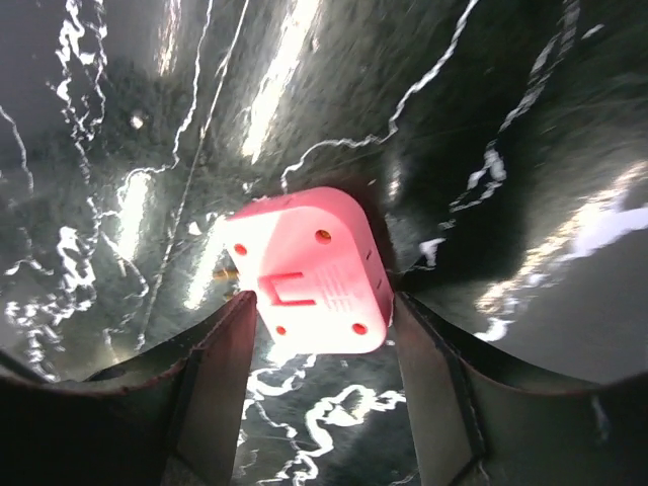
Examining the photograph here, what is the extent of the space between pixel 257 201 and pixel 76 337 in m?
0.211

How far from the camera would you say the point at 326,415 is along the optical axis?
21.5cm

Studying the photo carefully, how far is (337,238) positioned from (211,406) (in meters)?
0.060

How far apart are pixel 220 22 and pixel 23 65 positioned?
99 millimetres

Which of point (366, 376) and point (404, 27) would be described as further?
point (366, 376)

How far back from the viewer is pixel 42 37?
0.152m

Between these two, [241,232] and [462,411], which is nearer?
[462,411]

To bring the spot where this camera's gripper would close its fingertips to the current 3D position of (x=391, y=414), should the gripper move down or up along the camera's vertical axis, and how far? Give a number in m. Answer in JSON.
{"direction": "down", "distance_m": 0.063}

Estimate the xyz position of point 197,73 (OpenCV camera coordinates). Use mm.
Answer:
(-45, -60, 136)

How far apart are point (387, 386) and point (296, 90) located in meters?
0.134

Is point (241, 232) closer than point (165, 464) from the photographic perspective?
No

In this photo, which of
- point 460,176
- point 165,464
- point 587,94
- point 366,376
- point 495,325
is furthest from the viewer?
point 366,376

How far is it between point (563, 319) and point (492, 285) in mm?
26

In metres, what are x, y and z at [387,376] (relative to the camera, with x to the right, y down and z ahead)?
(0.027, 0.059, 0.181)

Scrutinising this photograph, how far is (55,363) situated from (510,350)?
340 millimetres

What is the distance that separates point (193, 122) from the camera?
0.481 ft

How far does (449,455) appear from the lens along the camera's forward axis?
0.081 metres

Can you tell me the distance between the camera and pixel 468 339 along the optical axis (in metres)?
0.095

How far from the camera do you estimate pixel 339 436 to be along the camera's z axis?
0.222 metres

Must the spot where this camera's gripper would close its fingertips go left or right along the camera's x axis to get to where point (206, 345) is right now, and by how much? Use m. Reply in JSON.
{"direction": "left", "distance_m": 0.026}

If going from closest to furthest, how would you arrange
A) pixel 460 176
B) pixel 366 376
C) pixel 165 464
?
pixel 165 464 → pixel 460 176 → pixel 366 376

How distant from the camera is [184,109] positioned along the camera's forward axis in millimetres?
145

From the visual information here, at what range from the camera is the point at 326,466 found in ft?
0.804

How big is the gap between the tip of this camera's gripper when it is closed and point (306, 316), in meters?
0.009

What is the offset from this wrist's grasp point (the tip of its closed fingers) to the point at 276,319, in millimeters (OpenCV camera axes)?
(-18, 8, 4)

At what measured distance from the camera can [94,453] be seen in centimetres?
5.2

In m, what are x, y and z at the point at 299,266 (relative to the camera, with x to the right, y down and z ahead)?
(-0.010, 0.007, 0.136)
